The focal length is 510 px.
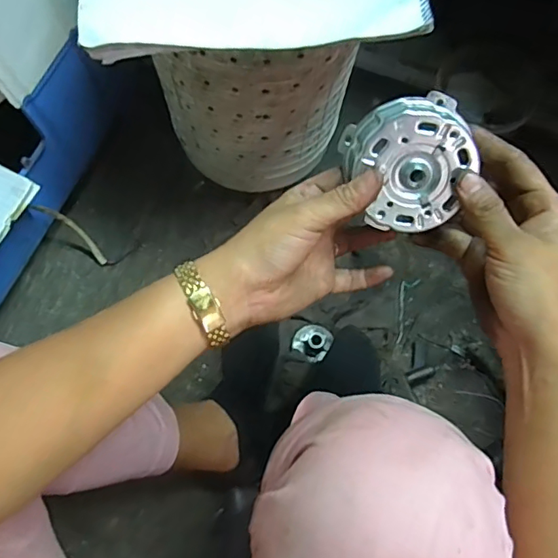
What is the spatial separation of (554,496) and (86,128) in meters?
0.741

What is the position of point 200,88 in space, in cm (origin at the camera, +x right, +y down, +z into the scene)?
(-8.5, -20.8, 54.2)

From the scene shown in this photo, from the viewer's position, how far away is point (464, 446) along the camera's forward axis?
24.7cm

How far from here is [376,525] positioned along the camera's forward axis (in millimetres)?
218

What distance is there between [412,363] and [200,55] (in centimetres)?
49.7

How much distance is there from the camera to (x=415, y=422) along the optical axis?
25.0 centimetres

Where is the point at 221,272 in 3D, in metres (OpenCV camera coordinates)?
(-0.034, -0.004, 0.303)

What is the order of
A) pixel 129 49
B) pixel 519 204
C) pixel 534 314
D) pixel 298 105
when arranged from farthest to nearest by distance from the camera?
pixel 298 105
pixel 129 49
pixel 519 204
pixel 534 314

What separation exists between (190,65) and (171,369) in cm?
34.2

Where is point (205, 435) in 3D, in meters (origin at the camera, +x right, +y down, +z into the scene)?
(-0.082, 0.174, 0.585)

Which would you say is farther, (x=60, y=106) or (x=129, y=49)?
(x=60, y=106)

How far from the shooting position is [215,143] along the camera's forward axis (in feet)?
2.131

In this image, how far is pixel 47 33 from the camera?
1.916ft

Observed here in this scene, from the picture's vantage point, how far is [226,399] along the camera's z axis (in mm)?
694

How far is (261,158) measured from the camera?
67.2 cm

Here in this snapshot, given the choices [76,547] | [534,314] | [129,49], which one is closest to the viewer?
[534,314]

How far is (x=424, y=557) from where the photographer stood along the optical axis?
0.215 meters

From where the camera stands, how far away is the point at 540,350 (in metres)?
0.289

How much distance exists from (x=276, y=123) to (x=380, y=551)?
0.479 metres

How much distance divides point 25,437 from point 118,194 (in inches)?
24.53

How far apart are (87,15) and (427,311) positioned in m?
0.581

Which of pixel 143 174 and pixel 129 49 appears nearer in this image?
pixel 129 49

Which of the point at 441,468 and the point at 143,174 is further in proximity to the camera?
the point at 143,174
